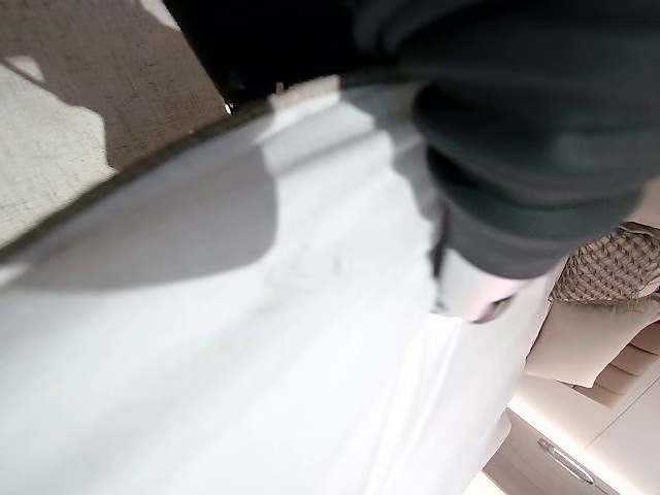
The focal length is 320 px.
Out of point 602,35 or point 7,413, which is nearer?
point 602,35

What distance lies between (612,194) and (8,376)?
0.191 m

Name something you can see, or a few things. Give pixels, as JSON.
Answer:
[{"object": "duvet", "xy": [206, 361]}, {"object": "woven cushion", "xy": [608, 263]}]

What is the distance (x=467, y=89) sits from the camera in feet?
0.265

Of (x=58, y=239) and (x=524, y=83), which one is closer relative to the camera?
(x=524, y=83)

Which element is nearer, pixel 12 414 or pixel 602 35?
pixel 602 35

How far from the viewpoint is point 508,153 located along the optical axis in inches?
3.24

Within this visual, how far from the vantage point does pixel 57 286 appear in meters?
0.107

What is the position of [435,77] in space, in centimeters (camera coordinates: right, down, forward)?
(2.5, -4.9, 8.4)

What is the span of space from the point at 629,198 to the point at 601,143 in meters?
0.041

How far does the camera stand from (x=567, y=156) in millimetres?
76

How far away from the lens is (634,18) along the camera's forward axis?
0.073m

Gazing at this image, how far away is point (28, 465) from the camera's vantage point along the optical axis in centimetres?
10.5

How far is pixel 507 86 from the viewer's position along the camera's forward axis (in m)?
0.073

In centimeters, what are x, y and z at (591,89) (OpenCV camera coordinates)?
(6.5, -4.5, 8.3)

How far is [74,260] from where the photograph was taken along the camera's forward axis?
0.358ft
